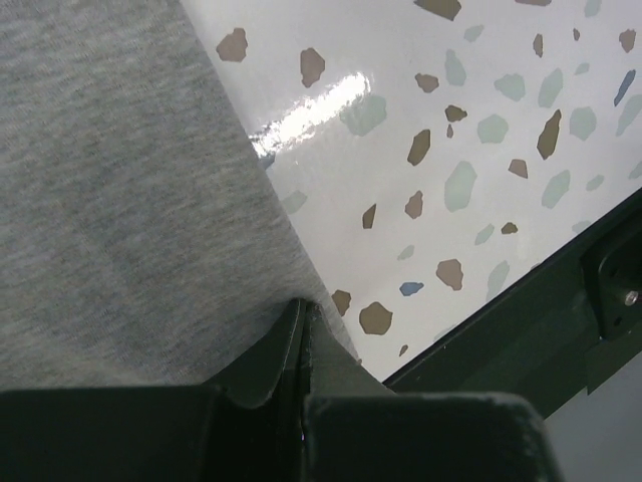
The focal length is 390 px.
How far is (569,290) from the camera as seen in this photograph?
21.3cm

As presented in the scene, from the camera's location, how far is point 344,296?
0.524 feet

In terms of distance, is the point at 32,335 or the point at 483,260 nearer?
the point at 32,335

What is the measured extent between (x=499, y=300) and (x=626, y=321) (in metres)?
0.099

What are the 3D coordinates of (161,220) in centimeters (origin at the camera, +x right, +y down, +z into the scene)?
(-5.1, -0.7, 11.9)

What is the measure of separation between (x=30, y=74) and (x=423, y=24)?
11.6 cm

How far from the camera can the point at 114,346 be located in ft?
0.414

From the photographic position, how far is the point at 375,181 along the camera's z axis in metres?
0.146

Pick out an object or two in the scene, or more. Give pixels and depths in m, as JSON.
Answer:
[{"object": "table", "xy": [521, 321], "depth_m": 0.207}, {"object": "grey cloth", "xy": [120, 201], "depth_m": 0.113}]

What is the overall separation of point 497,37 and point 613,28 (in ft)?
0.205

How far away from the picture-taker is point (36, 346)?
0.382 feet

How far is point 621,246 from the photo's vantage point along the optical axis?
0.202 meters

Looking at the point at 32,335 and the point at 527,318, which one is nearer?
the point at 32,335

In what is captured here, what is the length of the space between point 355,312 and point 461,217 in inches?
2.42

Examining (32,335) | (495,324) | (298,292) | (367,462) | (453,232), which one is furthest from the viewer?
(495,324)

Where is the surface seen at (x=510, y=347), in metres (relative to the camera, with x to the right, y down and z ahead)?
(0.099, 0.056, 0.211)

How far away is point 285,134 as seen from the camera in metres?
0.127

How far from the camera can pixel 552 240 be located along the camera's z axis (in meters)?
0.197
